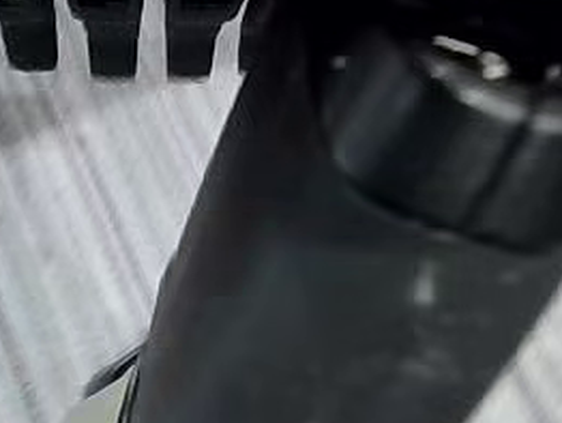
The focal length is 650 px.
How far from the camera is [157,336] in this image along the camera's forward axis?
7.9cm

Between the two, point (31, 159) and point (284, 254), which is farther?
point (31, 159)

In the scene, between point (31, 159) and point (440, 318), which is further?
point (31, 159)

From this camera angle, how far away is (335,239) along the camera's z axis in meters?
0.056

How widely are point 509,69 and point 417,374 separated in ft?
0.099

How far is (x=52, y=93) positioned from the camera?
0.655 m

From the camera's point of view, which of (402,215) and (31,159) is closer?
(402,215)

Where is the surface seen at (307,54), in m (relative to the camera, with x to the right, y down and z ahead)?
(0.002, -0.013, 0.054)

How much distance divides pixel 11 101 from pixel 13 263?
171 mm

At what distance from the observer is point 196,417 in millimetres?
77

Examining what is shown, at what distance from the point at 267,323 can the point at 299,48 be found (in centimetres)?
2.6

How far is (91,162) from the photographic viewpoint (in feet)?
2.128

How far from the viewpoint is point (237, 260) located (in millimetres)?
63

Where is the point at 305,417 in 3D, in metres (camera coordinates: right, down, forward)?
(0.002, 0.021, 0.072)

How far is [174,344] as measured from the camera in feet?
0.242

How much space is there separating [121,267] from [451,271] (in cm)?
60.5

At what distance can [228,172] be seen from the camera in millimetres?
64

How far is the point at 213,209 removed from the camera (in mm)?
67

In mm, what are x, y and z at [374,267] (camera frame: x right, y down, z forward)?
(7, 4, 56)

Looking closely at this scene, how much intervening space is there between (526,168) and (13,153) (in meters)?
0.659
